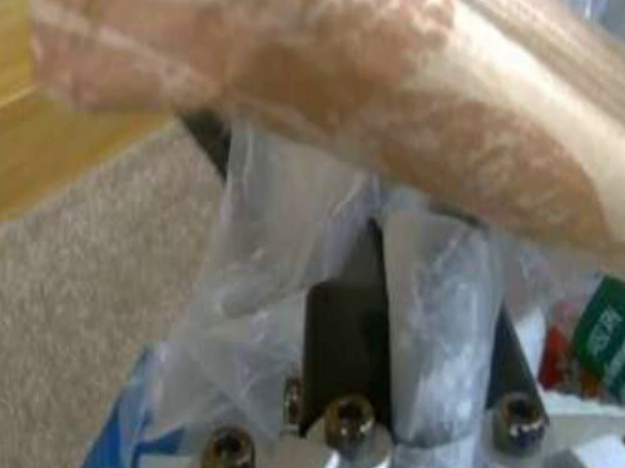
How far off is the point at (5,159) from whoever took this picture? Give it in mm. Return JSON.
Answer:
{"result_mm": 432}
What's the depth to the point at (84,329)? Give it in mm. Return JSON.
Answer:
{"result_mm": 446}
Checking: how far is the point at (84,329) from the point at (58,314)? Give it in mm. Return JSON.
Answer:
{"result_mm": 20}
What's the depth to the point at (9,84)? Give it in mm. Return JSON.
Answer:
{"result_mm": 414}
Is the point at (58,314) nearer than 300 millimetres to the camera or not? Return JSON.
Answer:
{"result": false}
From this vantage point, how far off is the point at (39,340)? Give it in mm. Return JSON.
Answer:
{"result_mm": 432}
